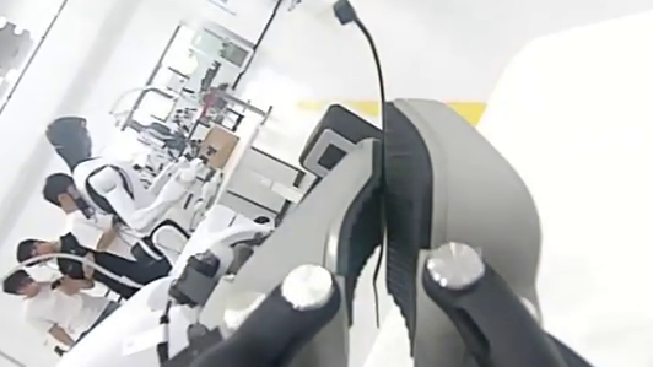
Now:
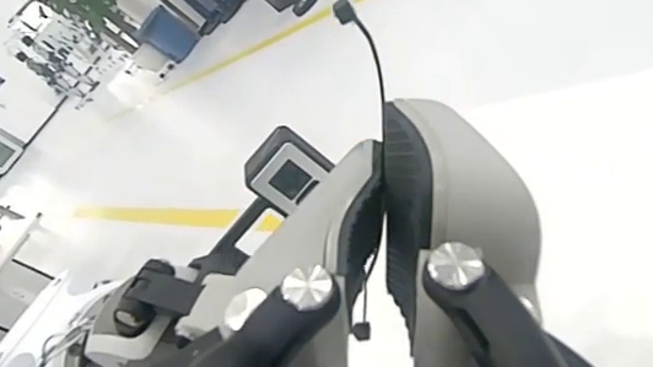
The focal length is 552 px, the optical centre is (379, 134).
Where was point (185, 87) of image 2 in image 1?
out of view
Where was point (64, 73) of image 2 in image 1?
out of view
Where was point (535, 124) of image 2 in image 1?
out of view
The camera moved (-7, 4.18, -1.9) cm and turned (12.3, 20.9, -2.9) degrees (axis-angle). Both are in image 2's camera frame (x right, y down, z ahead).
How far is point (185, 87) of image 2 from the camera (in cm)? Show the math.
Same point in image 1: out of view, so can't triangulate
Depth by eye ≈ 470.5 cm
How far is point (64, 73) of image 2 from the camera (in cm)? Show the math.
Same point in image 1: out of view, so can't triangulate
Depth by eye ≈ 598.1 cm
